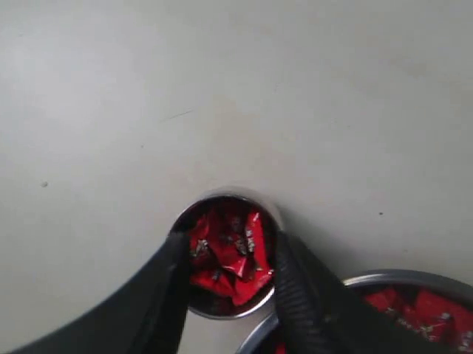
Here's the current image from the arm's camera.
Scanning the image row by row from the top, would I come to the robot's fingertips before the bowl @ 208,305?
Yes.

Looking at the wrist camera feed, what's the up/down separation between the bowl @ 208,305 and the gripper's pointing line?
The gripper's vertical error to the bowl @ 208,305, expressed in its own frame, is 2.7 inches down.

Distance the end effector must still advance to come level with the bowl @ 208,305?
Only counting the approach direction, the bowl @ 208,305 is forward of the fingertip plane by 2.2 inches.

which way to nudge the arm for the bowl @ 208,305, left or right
To center on the bowl @ 208,305, the arm must translate left.

